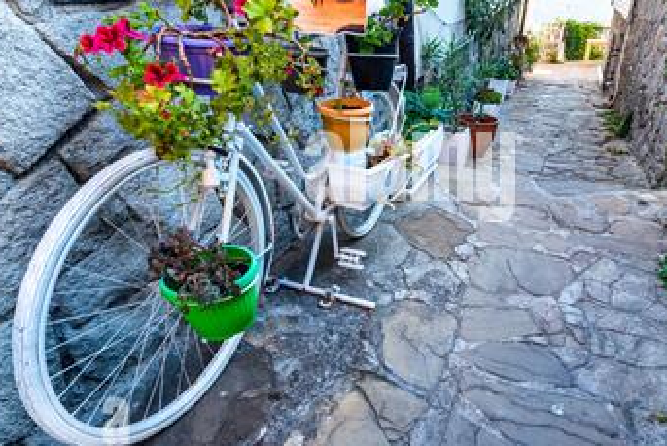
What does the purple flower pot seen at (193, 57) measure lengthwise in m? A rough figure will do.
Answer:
0.16
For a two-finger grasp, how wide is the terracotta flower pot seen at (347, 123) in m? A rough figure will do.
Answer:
0.16
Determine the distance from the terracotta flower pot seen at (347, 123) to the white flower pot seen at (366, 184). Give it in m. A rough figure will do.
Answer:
0.19
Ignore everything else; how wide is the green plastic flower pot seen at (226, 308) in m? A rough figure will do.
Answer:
0.19
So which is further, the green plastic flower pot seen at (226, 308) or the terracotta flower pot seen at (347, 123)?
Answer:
terracotta flower pot
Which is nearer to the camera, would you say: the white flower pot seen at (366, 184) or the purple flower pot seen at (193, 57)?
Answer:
purple flower pot
